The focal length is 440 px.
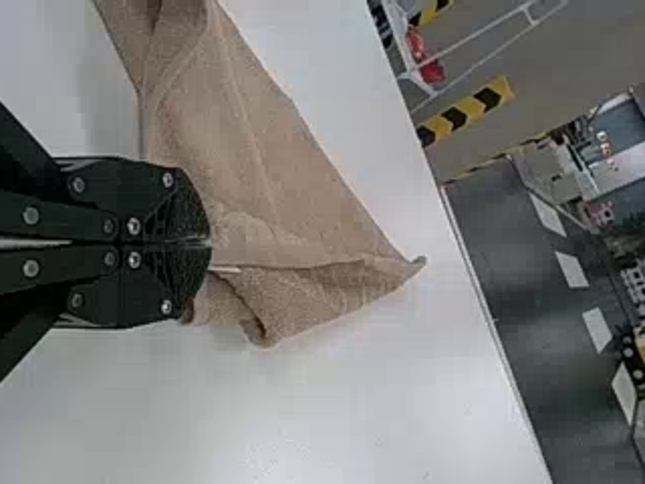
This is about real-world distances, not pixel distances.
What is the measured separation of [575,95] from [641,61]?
33.6cm

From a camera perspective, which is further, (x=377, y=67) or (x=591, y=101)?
(x=591, y=101)

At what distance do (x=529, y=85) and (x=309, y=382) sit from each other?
219.9 cm

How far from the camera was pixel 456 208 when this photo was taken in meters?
3.42

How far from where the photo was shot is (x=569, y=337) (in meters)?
4.64

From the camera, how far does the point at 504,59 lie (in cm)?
205.4

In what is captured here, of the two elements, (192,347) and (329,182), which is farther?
(329,182)

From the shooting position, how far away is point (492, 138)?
2.52m

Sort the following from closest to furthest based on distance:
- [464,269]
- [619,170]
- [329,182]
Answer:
1. [329,182]
2. [464,269]
3. [619,170]

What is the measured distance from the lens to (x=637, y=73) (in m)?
2.20

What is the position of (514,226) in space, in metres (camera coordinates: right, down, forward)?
(2.155, -0.169, 4.732)

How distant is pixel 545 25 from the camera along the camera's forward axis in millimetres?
1938

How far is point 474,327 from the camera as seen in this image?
542 millimetres

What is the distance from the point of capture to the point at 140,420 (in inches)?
8.85

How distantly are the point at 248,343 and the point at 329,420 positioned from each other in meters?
0.08

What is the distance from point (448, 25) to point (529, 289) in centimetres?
281.7

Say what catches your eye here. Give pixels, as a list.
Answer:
- towel [267,190]

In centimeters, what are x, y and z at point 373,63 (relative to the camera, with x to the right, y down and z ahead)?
(7.7, -26.6, 64.6)
